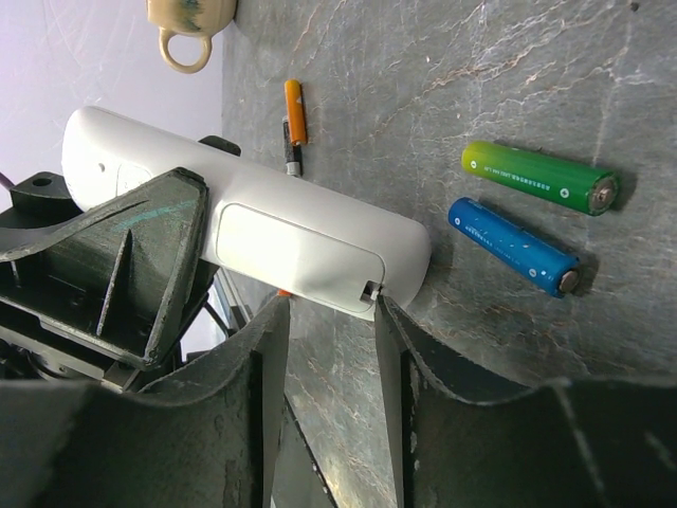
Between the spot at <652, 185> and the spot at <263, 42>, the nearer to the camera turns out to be the spot at <652, 185>.
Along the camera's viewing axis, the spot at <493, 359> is 0.13 m out.
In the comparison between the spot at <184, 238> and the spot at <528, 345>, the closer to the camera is the spot at <528, 345>.
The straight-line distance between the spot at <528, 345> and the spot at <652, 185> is 0.05 m.
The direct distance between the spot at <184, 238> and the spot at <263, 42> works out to 0.27 m.
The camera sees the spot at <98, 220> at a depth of 0.15 m.
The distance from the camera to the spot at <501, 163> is 0.11 m.
